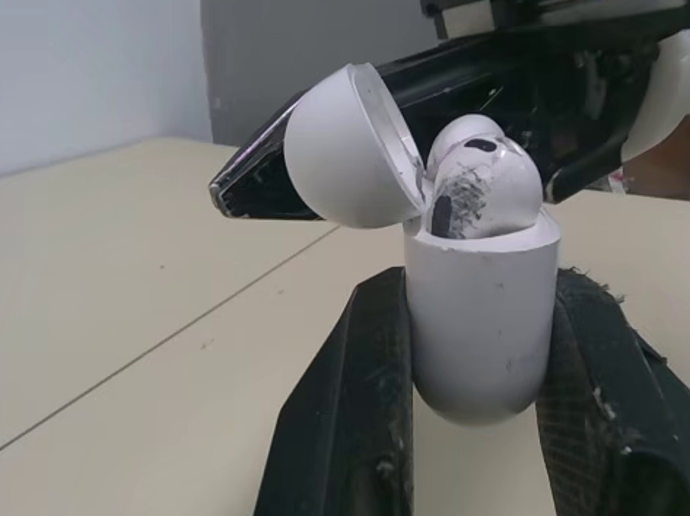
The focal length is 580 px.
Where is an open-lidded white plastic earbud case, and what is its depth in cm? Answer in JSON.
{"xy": [482, 293], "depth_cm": 7.0}
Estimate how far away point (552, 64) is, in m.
0.140
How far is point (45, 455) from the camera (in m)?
0.229
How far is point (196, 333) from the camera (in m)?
0.318
